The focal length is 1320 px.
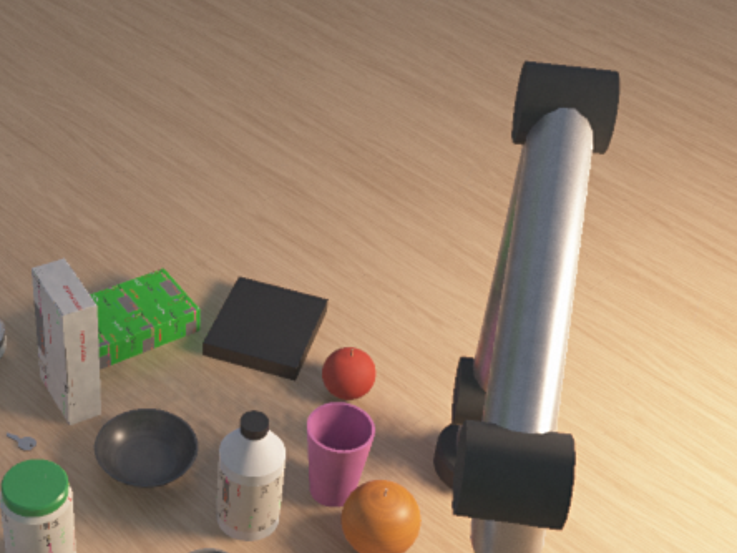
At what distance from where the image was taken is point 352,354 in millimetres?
1565

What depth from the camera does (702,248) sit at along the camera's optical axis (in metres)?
1.890

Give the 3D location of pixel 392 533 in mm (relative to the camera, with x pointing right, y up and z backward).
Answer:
(25, -265, -1368)

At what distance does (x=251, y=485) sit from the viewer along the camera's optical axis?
1353 mm

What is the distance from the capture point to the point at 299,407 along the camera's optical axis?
1.572 m

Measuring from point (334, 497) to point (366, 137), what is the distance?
0.727 metres

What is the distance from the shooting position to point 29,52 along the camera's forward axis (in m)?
2.105

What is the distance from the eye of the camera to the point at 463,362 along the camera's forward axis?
1.435 m

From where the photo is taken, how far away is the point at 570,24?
2.333 metres

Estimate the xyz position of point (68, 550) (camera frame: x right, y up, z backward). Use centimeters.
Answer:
(-30.3, -27.8, -131.4)

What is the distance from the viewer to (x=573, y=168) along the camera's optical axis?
1152 mm

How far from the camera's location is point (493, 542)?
40.64 inches

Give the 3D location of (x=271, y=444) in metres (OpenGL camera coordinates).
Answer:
(-0.099, -0.172, -1.354)
